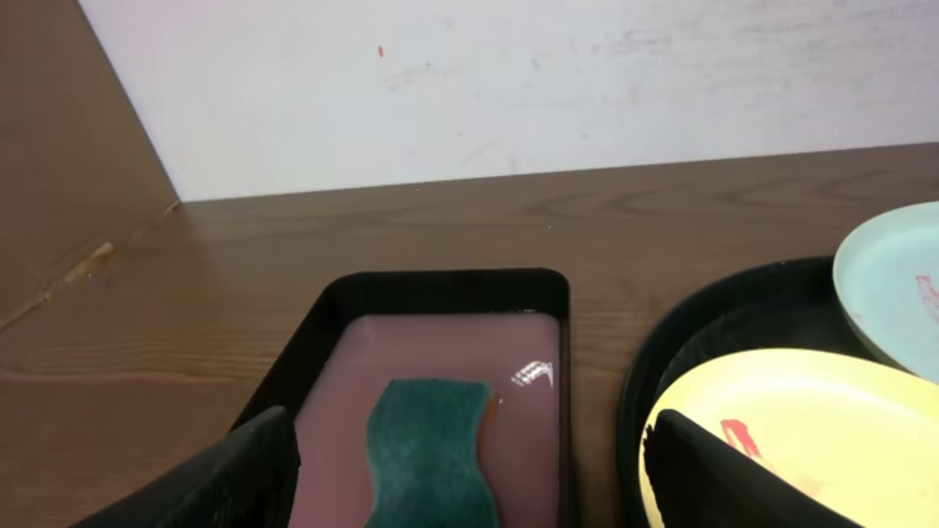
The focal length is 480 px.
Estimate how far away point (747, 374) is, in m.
0.28
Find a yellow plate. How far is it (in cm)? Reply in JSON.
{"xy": [826, 415], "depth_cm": 25.8}
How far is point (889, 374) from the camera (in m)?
0.25
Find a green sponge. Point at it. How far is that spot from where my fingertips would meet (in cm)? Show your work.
Where the fingertips would meet: at (468, 433), depth ≈ 9.5 cm
Green sponge: at (421, 433), depth ≈ 25.9 cm
Forward = object depth − fingertip depth = 25.9 − 9.5 = 16.4 cm
Right of the fingertips ≈ -2.7 cm
Down from the fingertips ≈ 5.8 cm
Straight-line distance = √(forward² + right² + down²) = √(16.4² + (-2.7)² + 5.8²) = 17.6 cm
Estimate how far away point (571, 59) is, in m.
0.52
